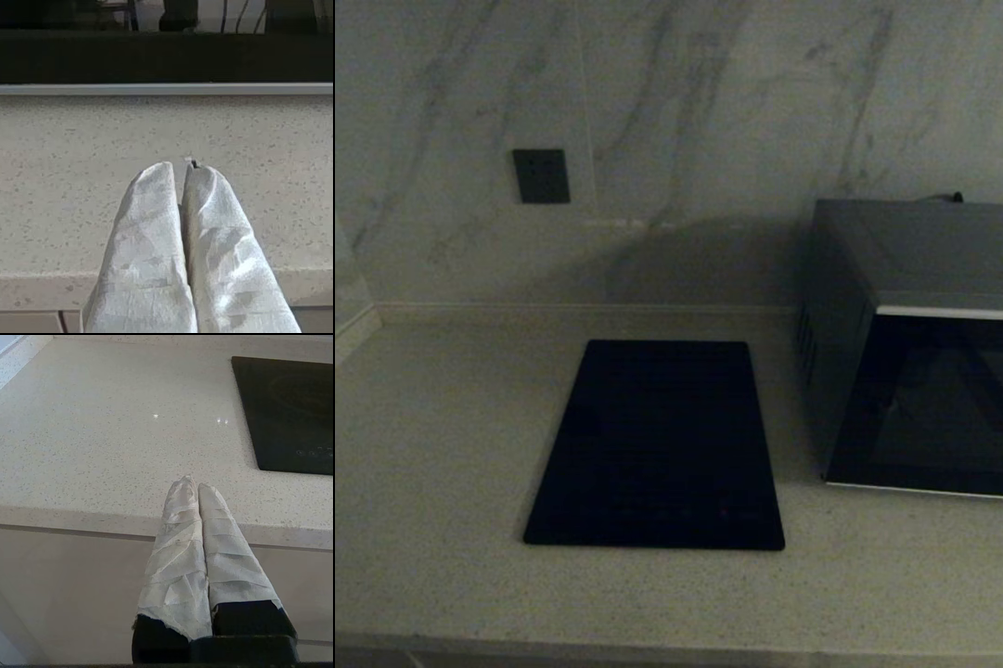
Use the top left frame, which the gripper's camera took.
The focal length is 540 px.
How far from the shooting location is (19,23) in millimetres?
436

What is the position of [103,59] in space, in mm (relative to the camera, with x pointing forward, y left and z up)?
(458, 54, 89)

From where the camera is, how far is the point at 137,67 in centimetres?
46.2

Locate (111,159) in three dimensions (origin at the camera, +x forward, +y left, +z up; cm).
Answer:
(43.3, 4.5, 0.4)

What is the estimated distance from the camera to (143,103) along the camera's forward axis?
0.490 metres

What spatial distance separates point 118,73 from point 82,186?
111 millimetres

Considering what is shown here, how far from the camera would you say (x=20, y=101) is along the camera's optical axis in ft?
1.632

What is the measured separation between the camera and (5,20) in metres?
0.433

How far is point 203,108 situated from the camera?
483 millimetres

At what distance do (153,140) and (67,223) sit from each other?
0.109 meters

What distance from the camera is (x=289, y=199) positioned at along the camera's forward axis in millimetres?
396

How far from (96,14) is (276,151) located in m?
0.178

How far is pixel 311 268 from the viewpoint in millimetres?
351

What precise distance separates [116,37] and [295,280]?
237 mm

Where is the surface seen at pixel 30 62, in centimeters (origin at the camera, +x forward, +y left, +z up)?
(45.9, 11.7, 8.8)

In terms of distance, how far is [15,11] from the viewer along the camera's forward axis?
43.0cm
